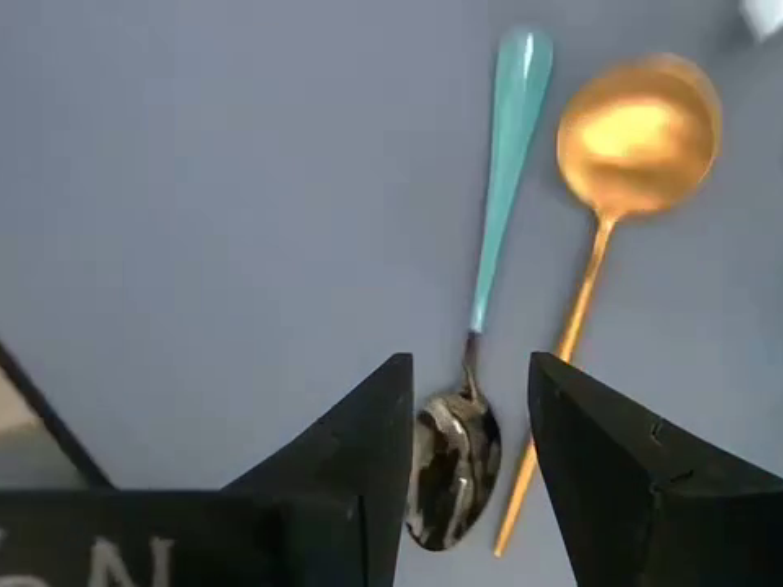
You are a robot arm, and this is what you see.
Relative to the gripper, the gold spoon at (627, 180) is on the right.
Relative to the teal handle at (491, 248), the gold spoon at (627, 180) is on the right in the image.
